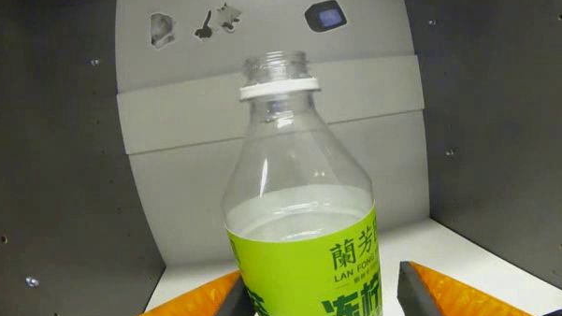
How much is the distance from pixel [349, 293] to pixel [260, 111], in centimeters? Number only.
9

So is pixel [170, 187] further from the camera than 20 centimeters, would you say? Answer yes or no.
Yes

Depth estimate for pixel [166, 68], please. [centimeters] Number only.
32

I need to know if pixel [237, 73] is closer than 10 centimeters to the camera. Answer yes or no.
No

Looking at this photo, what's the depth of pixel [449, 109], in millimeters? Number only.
281

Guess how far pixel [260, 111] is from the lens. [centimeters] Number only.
11

